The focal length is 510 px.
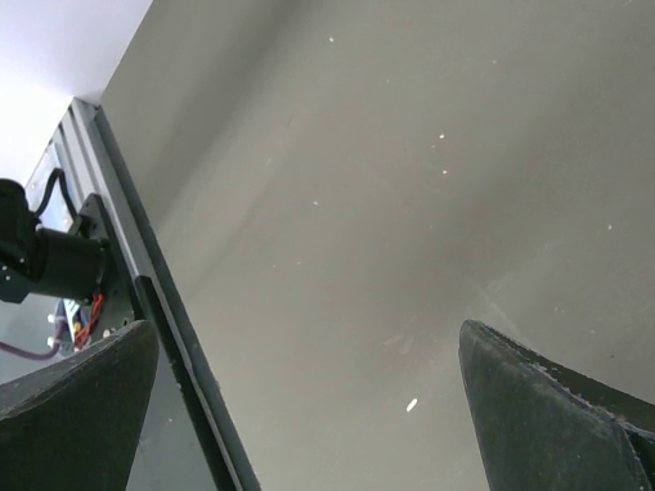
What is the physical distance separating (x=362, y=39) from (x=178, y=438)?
309 millimetres

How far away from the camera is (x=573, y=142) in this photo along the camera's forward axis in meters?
0.231

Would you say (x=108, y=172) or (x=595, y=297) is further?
(x=108, y=172)

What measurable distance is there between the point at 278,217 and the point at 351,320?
101mm

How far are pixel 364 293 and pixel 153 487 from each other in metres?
0.231

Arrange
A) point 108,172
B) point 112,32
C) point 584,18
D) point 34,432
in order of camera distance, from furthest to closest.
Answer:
point 112,32 > point 108,172 > point 584,18 > point 34,432

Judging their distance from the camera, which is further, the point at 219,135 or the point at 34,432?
the point at 219,135

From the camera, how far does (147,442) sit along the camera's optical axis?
0.386 m

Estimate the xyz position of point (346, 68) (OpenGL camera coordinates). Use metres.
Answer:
(0.013, 0.118, -0.342)

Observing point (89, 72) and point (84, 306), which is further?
point (89, 72)

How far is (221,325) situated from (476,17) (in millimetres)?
259

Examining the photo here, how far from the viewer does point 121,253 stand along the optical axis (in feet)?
1.563

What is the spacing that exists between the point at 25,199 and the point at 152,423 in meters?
0.224

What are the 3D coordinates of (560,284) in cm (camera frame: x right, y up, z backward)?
(10.2, -1.7, -22.0)

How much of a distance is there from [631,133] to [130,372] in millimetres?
216

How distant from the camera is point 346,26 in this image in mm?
350

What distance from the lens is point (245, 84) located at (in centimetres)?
41.8

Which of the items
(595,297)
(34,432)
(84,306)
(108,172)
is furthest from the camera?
(108,172)

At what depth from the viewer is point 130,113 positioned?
1.821 ft

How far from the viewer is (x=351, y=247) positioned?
0.303 metres

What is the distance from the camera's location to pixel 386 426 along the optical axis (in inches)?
10.22

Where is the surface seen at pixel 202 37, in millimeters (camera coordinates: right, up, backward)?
(-119, 198, -484)

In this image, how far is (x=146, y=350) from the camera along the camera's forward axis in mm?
137
